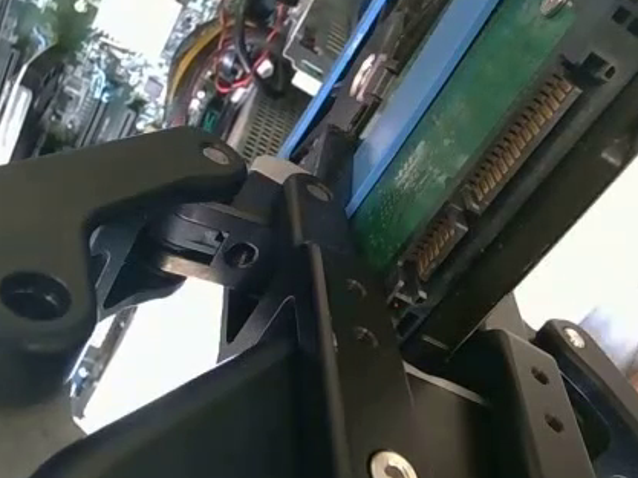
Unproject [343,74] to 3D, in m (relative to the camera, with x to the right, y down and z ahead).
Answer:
(0.008, -0.051, 0.186)

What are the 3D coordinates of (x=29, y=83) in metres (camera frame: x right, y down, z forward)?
(-0.169, -0.091, 0.358)

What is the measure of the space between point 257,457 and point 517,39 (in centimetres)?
7.8

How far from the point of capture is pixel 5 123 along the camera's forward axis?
370mm

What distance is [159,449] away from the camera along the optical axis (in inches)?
2.53

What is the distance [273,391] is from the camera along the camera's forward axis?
78mm

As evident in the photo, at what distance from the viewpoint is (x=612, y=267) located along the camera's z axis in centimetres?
50.1

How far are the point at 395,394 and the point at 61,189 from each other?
5.3cm

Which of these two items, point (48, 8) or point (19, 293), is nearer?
point (19, 293)

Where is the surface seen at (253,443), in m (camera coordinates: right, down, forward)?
(-0.007, 0.023, 0.070)

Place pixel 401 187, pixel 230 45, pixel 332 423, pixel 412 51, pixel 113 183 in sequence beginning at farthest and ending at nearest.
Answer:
pixel 230 45 > pixel 412 51 > pixel 401 187 > pixel 113 183 > pixel 332 423

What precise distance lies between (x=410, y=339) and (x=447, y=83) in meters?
0.050

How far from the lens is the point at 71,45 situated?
411 millimetres

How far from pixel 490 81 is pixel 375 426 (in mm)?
64

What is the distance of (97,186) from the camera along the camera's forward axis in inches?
3.50

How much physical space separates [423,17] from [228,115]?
24.6 centimetres

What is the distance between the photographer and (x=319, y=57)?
27.5 cm

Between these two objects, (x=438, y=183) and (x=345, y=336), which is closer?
(x=345, y=336)

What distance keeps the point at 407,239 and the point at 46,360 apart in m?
0.063

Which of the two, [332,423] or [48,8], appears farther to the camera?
[48,8]

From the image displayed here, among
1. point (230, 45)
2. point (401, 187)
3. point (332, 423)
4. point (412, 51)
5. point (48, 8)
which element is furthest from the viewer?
point (48, 8)

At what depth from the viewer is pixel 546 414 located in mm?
90

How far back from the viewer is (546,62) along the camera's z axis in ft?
0.296
